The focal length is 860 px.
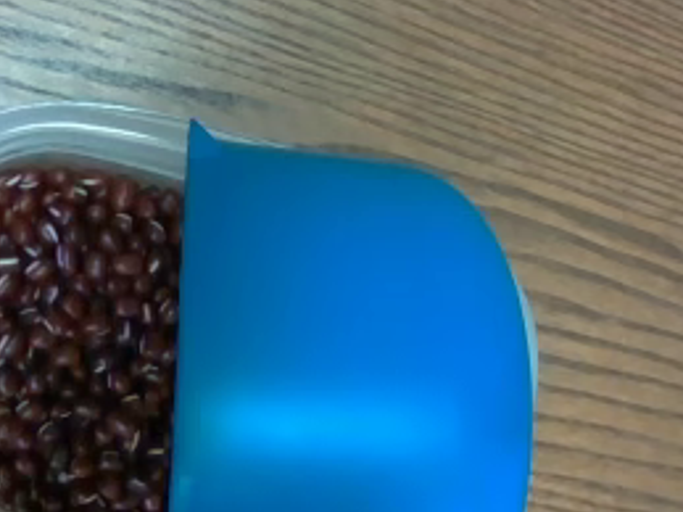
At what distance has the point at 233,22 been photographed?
10.20 inches

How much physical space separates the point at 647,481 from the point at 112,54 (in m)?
0.243

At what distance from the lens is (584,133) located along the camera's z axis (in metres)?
0.309

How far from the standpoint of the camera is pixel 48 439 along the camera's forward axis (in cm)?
19.5

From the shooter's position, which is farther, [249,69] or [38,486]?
[249,69]

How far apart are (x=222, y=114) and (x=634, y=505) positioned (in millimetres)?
208

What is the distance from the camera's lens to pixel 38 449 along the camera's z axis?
0.195m

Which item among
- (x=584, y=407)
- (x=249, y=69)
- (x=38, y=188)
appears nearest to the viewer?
(x=38, y=188)

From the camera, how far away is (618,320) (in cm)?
32.0

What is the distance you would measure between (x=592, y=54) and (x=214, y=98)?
0.430 feet

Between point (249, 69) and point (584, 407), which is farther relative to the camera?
point (584, 407)

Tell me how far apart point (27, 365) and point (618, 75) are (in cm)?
22.1

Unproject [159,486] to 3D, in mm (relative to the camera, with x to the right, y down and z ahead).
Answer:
(-45, 58, 207)

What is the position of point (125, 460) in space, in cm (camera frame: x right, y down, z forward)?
(-5.3, 5.0, 20.2)

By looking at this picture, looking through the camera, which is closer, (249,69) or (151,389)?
(151,389)

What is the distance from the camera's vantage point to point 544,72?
30.1 centimetres

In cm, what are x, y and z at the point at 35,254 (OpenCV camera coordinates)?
(-7.2, -0.1, 19.2)

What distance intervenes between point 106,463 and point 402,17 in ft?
0.545

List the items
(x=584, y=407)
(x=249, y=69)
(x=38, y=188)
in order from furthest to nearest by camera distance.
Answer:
(x=584, y=407), (x=249, y=69), (x=38, y=188)

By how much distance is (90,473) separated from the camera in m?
0.199

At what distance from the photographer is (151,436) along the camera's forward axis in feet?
0.670

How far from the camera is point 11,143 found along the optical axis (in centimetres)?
16.6

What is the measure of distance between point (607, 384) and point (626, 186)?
0.228ft
